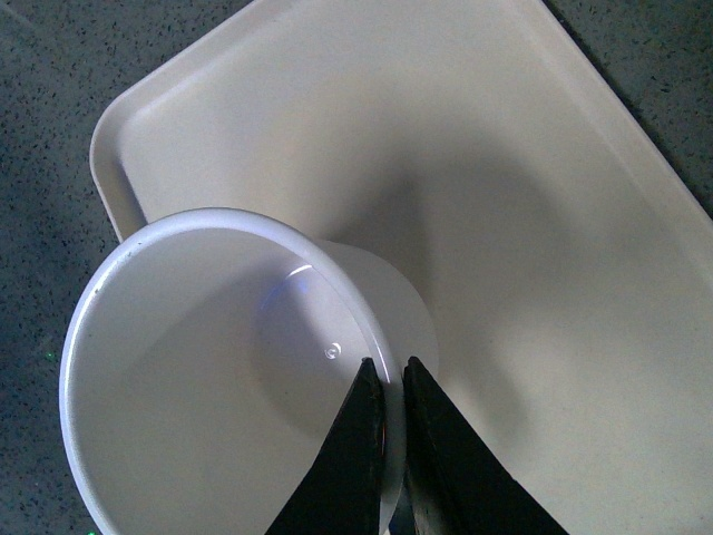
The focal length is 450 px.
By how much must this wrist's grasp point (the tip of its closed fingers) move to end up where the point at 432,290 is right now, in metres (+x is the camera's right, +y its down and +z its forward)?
(0.024, -0.015, 0.087)

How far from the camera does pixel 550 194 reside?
183mm

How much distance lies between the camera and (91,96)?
0.23 meters

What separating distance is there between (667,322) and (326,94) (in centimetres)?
17.3

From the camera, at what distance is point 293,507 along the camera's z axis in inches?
2.38

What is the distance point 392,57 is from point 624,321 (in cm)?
15.1

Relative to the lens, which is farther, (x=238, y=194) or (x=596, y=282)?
(x=238, y=194)

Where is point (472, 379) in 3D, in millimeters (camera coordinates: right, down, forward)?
(47, 43, 179)

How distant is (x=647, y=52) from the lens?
182mm

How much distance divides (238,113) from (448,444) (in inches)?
7.58

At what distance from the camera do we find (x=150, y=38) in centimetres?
23.3

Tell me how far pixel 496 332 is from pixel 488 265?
0.091 ft

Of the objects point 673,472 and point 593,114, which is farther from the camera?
point 593,114

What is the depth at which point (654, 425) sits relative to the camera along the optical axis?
0.17 meters

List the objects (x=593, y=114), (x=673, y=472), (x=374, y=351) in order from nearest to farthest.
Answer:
(x=374, y=351) → (x=673, y=472) → (x=593, y=114)

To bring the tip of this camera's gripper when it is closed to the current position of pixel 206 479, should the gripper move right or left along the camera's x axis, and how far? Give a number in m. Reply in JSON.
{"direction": "left", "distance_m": 0.052}

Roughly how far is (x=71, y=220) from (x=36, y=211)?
23 millimetres

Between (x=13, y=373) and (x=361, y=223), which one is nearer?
(x=361, y=223)

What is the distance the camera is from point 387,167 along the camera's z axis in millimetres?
198

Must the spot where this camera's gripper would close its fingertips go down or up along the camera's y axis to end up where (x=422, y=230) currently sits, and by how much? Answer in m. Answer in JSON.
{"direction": "up", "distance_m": 0.041}

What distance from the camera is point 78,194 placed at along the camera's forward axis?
0.23 m

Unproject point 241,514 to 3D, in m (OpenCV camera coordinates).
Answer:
(-0.033, 0.070, 0.127)

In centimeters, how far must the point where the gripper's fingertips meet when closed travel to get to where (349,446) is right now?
3.1

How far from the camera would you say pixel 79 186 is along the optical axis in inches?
9.03

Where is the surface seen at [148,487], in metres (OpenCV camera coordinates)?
(-0.055, 0.057, 0.116)

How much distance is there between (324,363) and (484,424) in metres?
0.07

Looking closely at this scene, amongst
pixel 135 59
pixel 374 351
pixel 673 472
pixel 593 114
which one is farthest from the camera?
pixel 135 59
